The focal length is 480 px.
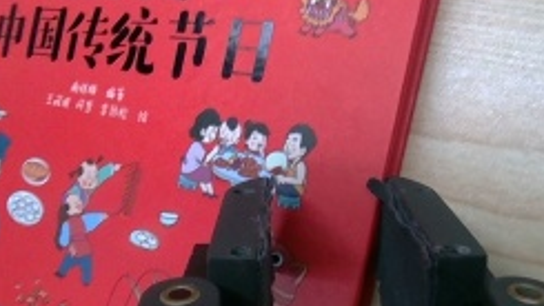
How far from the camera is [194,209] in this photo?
0.386 feet

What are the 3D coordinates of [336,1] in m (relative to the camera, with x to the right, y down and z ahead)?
(0.014, -0.032, 0.104)

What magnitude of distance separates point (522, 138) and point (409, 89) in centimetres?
2.7

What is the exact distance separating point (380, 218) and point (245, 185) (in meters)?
0.028

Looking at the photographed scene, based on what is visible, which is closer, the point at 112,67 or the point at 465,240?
the point at 465,240

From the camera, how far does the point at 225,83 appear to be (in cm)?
12.1

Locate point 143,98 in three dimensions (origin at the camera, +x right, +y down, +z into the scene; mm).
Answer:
(-35, -15, 135)

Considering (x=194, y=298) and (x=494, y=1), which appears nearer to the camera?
(x=194, y=298)

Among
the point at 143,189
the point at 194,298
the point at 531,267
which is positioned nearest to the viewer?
the point at 194,298

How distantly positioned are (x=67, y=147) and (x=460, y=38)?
0.115 m

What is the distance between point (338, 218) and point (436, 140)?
31 mm

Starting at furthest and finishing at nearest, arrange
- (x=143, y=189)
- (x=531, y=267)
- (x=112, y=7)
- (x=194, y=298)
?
1. (x=112, y=7)
2. (x=143, y=189)
3. (x=531, y=267)
4. (x=194, y=298)

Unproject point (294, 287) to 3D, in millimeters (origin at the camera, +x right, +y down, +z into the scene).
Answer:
(5, 29, 103)

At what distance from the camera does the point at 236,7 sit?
122mm

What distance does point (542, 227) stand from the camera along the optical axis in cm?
9.7

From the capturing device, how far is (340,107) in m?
0.101

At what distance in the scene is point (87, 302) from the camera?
13.2 centimetres

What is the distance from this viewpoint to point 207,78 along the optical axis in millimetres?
124

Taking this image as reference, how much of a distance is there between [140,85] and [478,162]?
9.0cm

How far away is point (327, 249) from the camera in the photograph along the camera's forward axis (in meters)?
0.099

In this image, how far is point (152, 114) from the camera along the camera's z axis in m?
0.132

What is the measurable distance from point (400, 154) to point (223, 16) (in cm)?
5.8

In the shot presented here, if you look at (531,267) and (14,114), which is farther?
(14,114)
